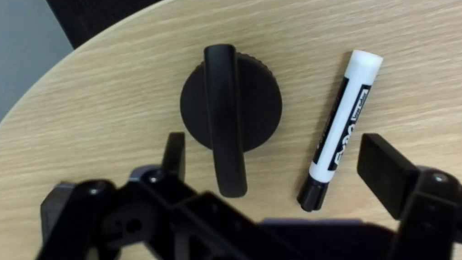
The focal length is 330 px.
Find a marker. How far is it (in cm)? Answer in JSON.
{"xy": [364, 64], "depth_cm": 20.7}
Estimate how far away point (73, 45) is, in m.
0.950
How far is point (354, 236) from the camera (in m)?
0.090
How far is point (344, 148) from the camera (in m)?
0.228
